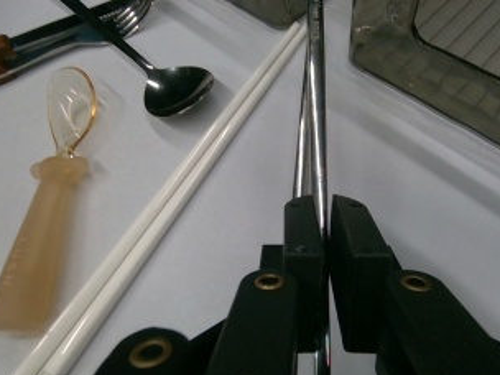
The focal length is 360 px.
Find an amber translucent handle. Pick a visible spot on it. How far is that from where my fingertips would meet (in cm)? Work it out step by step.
Where the fingertips would meet: at (314, 218), depth ~ 11.2 cm
Amber translucent handle: at (20, 308), depth ~ 13.2 cm
Ahead = object depth - fingertip depth = 13.2 - 11.2 = 2.0 cm
Right of the fingertips ~ -10.7 cm
Down from the fingertips ~ 3.5 cm
Straight-line distance = sqrt(ahead**2 + right**2 + down**2) = sqrt(2.0**2 + (-10.7)**2 + 3.5**2) = 11.4 cm
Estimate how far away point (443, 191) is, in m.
0.155
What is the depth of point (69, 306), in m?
0.143
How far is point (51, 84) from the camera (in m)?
0.202
